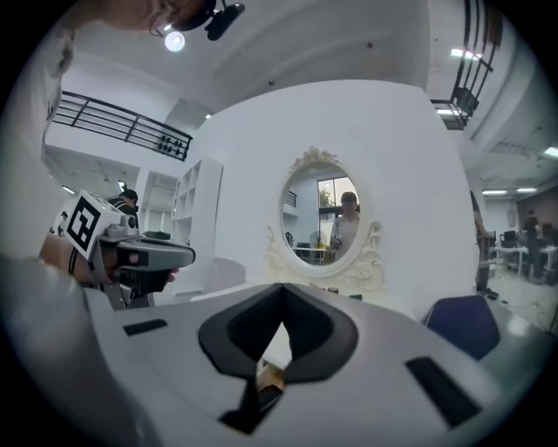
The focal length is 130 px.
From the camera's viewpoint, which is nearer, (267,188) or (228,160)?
(267,188)

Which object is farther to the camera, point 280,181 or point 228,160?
point 228,160

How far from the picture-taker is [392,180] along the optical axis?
1.601 ft

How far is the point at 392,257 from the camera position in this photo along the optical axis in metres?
0.46

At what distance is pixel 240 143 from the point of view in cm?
123.1

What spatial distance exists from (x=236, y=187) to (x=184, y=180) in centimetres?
104.6

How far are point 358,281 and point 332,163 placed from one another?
60.2 cm

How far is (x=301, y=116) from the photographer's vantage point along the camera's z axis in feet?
2.68

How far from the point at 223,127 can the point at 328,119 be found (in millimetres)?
1669

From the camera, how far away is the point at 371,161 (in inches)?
21.45

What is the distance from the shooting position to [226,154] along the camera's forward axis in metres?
1.37

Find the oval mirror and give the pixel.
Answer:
[325,214]

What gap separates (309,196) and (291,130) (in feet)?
1.75

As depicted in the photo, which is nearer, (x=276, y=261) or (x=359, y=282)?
(x=359, y=282)

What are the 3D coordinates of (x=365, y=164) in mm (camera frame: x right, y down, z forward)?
(420, -278, 560)

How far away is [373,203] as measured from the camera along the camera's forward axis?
52.8cm

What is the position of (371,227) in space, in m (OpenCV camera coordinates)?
(0.405, 0.030, 0.520)

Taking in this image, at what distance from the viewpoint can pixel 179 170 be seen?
8.788 ft
